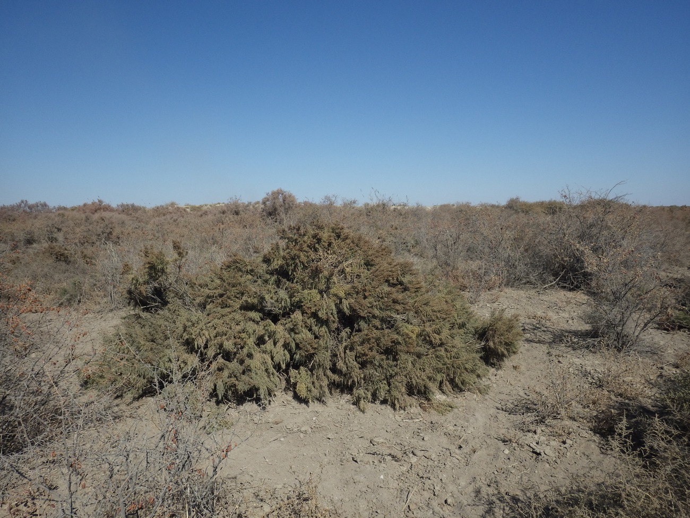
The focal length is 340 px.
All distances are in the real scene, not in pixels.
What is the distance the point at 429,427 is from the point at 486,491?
1.03 m

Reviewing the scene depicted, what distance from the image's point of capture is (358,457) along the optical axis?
12.0 ft

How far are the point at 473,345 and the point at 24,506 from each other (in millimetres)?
5144

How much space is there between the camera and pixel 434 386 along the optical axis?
457cm

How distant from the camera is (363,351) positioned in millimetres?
4465

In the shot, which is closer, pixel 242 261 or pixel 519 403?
pixel 519 403

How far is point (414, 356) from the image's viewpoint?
4566mm

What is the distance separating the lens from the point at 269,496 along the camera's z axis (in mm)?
3051

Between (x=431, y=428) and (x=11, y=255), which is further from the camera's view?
(x=11, y=255)

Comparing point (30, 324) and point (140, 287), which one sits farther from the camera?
point (140, 287)

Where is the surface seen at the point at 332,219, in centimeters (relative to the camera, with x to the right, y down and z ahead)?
(-52, -165, 1450)

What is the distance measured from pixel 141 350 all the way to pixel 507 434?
15.1 feet

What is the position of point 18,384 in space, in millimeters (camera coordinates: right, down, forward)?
(-3215, 1235, 3396)

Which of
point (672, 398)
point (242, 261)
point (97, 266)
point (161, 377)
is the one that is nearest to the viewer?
point (672, 398)

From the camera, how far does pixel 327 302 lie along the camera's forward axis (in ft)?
15.3

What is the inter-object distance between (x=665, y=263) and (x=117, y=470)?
13809 mm

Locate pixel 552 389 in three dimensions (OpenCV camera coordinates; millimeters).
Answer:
(2681, 1689, 4457)

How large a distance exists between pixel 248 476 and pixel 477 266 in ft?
27.2

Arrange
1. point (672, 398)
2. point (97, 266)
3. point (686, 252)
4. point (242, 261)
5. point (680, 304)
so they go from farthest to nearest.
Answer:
point (686, 252)
point (97, 266)
point (680, 304)
point (242, 261)
point (672, 398)

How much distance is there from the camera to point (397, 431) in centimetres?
409

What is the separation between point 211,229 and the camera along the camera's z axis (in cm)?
1501

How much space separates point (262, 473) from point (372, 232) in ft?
31.1

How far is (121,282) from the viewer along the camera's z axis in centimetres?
799
